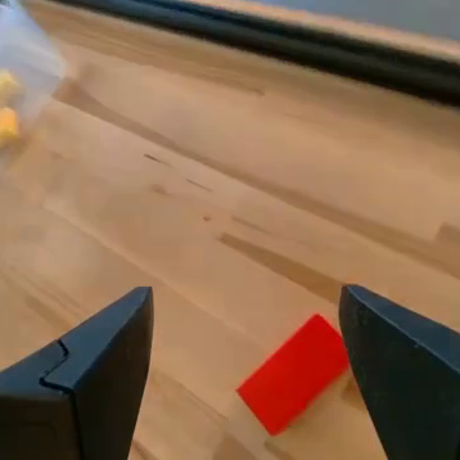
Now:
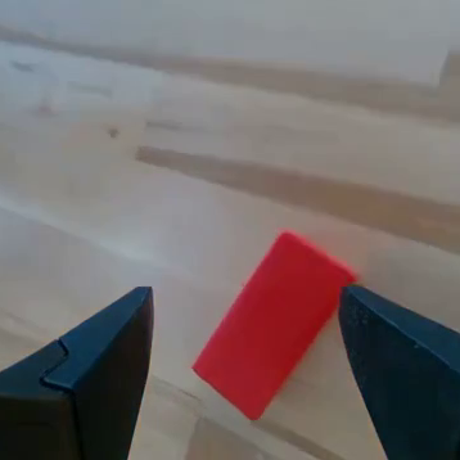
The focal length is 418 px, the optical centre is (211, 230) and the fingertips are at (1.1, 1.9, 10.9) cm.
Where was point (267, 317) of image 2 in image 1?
[296, 366]
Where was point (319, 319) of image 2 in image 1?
[330, 375]
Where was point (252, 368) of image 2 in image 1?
[279, 397]
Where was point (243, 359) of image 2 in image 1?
[274, 390]
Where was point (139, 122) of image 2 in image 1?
[227, 216]
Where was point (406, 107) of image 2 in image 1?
[411, 251]
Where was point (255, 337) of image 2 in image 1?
[285, 377]
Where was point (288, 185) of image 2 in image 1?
[323, 283]
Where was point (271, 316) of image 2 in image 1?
[299, 366]
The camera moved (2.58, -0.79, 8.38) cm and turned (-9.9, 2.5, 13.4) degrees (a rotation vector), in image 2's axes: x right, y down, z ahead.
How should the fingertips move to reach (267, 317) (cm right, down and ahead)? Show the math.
Same point in image 1: (296, 366)
Lens distortion: small
With the camera's turn undone = (296, 366) rotated by (9.9, -2.5, -13.4) degrees = (294, 269)
Shift in y = 269 − 317 = -48 px
Pixels from centre = 269 − 230 = 39 px
Depth = (focal length × move down − pixels from centre × move ahead) / shift = (418 × (-0.79) − 39 × 8.38) / (-48) = (-330.22 − 326.82) / (-48) = -657.04 / (-48) = 13.7 cm
Right of the camera = (x − centre x) × depth / focal length = (267 − 211) × 13.7 / 418 = 1.8 cm
Down from the camera = (y − centre y) × depth / focal length = (317 − 230) × 13.7 / 418 = 2.9 cm
Offset = (right, down, depth) − fingertips = (1.8, 2.9, 13.7) − (1.1, 1.9, 10.9) = (0.7, 1.0, 2.8) cm
Would the fingertips close on that exact spot? no
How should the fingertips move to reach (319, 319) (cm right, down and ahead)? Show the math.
Same point in image 1: (330, 375)
Lens distortion: small
With the camera's turn undone = (330, 375) rotated by (9.9, -2.5, -13.4) degrees = (327, 270)
Shift in y = 270 − 319 = -49 px
Pixels from centre = 270 − 230 = 40 px
Depth = (focal length × move down − pixels from centre × move ahead) / shift = (418 × (-0.79) − 40 × 8.38) / (-49) = (-330.22 − 335.2) / (-49) = -665.42 / (-49) = 13.6 cm
Right of the camera = (x − centre x) × depth / focal length = (319 − 211) × 13.6 / 418 = 3.5 cm
Down from the camera = (y − centre y) × depth / focal length = (319 − 230) × 13.6 / 418 = 2.9 cm
Offset = (right, down, depth) − fingertips = (3.5, 2.9, 13.6) − (1.1, 1.9, 10.9) = (2.4, 1.0, 2.7) cm
Would the fingertips close on that exact spot? no
